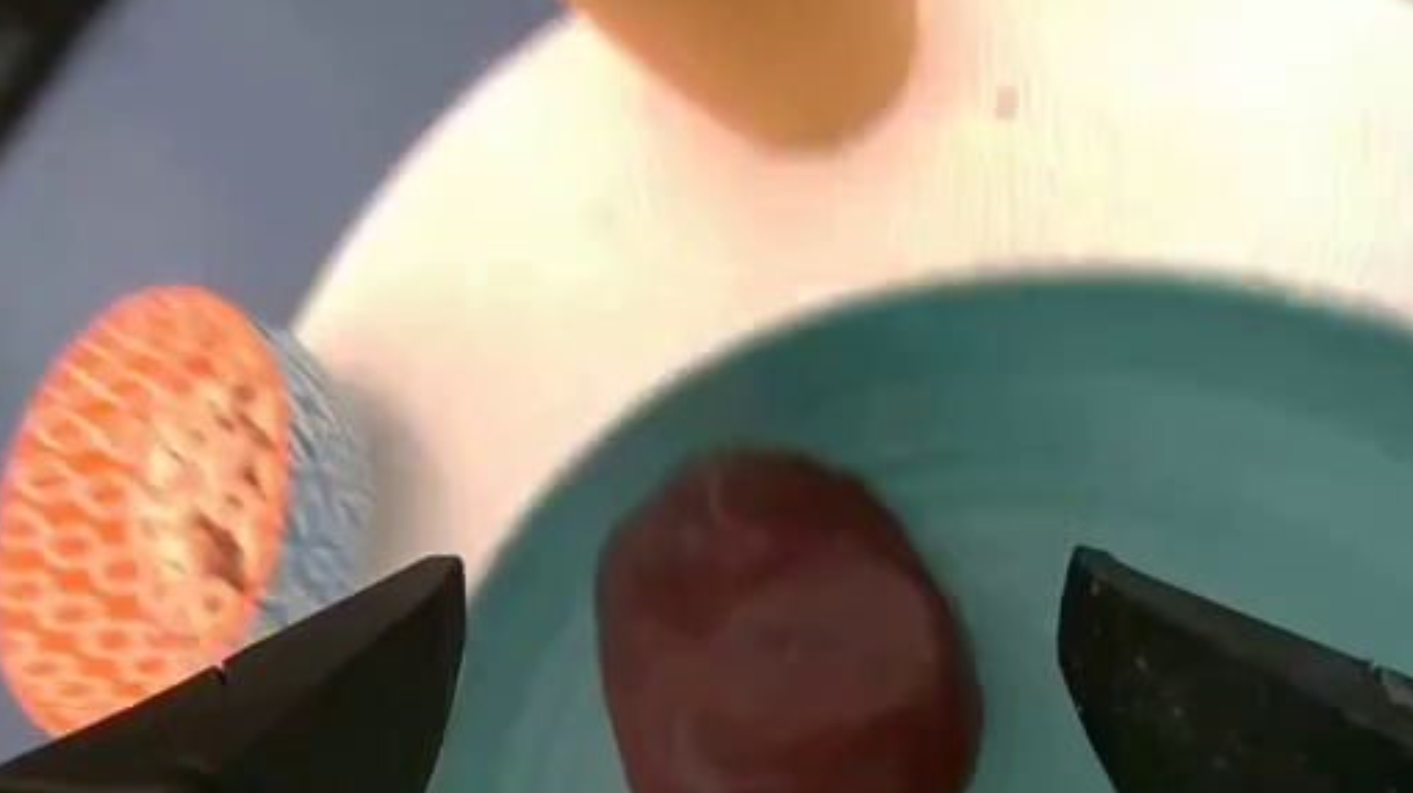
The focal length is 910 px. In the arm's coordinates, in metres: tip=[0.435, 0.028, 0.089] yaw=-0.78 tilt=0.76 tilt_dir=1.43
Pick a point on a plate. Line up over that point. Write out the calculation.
Plate: at (1234, 433)
Going straight down, the gripper lands at: (837, 601)
Gap right in the image ≈ 0.055 m
Gap up in the image ≈ 0.031 m
Image right, in the arm's axes = (cos(yaw), sin(yaw)) = (cos(-0.78), sin(-0.78)) = (0.711, -0.703)
Image up, in the arm's axes = (-sin(yaw), cos(yaw)) = (0.703, 0.711)
Move = gap right × image right + gap up × image up = 0.055 × (0.711, -0.703) + 0.031 × (0.703, 0.711) = (0.061, -0.017) m
New position = tip + move = (0.435, 0.028) + (0.061, -0.017) = (0.496, 0.011) m
Length of the move = √(0.061² + (-0.017)²) = 0.063 m
Lined up already (within 0.02 m)? 0.063 ≥ 0.02, so no
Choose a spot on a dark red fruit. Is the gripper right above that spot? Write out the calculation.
Dark red fruit: at (791, 689)
Going straight down, the gripper lands at: (837, 601)
Gap right in the image ≈ -0.006 m
Gap up in the image ≈ -0.012 m
Image right, in the arm's axes = (cos(yaw), sin(yaw)) = (cos(-0.78), sin(-0.78)) = (0.711, -0.703)
Image up, in the arm's axes = (-sin(yaw), cos(yaw)) = (0.703, 0.711)
Move = gap right × image right + gap up × image up = -0.006 × (0.711, -0.703) + (-0.012) × (0.703, 0.711) = (-0.013, -0.004) m
New position = tip + move = (0.435, 0.028) + (-0.013, -0.004) = (0.422, 0.024) m
Length of the move = √((-0.013)² + (-0.004)²) = 0.014 m
Lined up (within 0.02 m)? 0.014 < 0.02, so yes
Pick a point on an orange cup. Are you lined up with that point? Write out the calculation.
Orange cup: at (766, 15)
Going straight down, the gripper lands at: (837, 601)
Gap right in the image ≈ -0.010 m
Gap up in the image ≈ 0.105 m
Image right, in the arm's axes = (cos(yaw), sin(yaw)) = (cos(-0.78), sin(-0.78)) = (0.711, -0.703)
Image up, in the arm's axes = (-sin(yaw), cos(yaw)) = (0.703, 0.711)
Move = gap right × image right + gap up × image up = -0.010 × (0.711, -0.703) + 0.105 × (0.703, 0.711) = (0.067, 0.082) m
New position = tip + move = (0.435, 0.028) + (0.067, 0.082) = (0.502, 0.110) m
Length of the move = √(0.067² + 0.082²) = 0.106 m
Lined up (within 0.02 m)? 0.106 ≥ 0.02, so no
